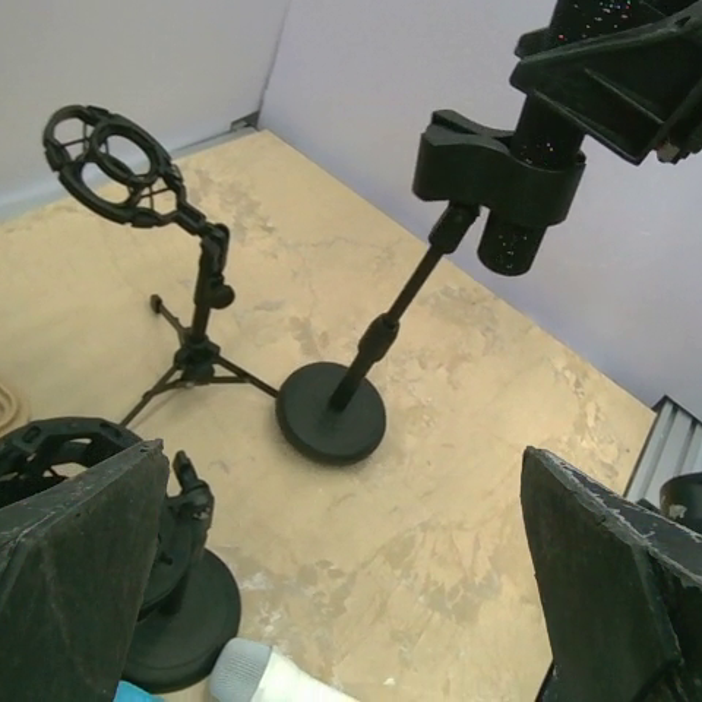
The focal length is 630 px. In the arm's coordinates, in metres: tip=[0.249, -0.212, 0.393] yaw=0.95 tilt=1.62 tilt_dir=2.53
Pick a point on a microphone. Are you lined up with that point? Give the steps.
Microphone: at (250, 672)
Spot straight below the gripper: below the image
Offset right in the image: about 0.030 m
Offset up in the image: about 0.060 m
Image right, in the arm's axes = (cos(yaw), sin(yaw)) = (cos(0.95), sin(0.95)) = (0.582, 0.813)
Image up, in the arm's axes = (-sin(yaw), cos(yaw)) = (-0.813, 0.582)
Move = offset right * image right + offset up * image up = 0.030 * (0.582, 0.813) + 0.060 * (-0.813, 0.582) = (-0.031, 0.059) m
New position = tip + move = (0.249, -0.212) + (-0.031, 0.059) = (0.218, -0.153) m
Length of the move = sqrt((-0.031)^2 + 0.059^2) = 0.067 m
Lined up (within 0.02 m)? 0.067 >= 0.02, so no
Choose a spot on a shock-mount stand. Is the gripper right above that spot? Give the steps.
Shock-mount stand: at (155, 183)
Spot straight below the gripper: below the image
Offset right in the image: about -0.105 m
Offset up in the image: about 0.311 m
Image right, in the arm's axes = (cos(yaw), sin(yaw)) = (cos(0.95), sin(0.95)) = (0.582, 0.813)
Image up, in the arm's axes = (-sin(yaw), cos(yaw)) = (-0.813, 0.582)
Move = offset right * image right + offset up * image up = -0.105 * (0.582, 0.813) + 0.311 * (-0.813, 0.582) = (-0.314, 0.096) m
New position = tip + move = (0.249, -0.212) + (-0.314, 0.096) = (-0.065, -0.116) m
Length of the move = sqrt((-0.314)^2 + 0.096^2) = 0.328 m
Lined up (within 0.02 m)? 0.328 >= 0.02, so no
